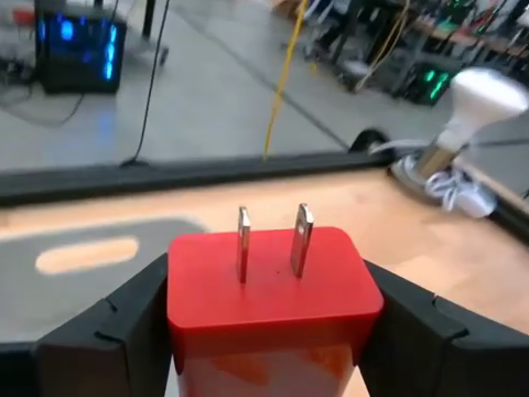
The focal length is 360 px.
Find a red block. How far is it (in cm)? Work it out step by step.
Position in the image: (269, 334)
Endpoints: (168, 312), (379, 312)
Apparent size = 379 - 168 = 211 px
Actual size ~ 4.4 cm
Depth = focal length * actual size / apparent size = 360 * 4.4 / 211 = 7.5 cm
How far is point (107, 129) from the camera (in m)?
2.014
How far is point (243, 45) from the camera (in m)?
4.269
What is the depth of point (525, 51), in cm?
436.1
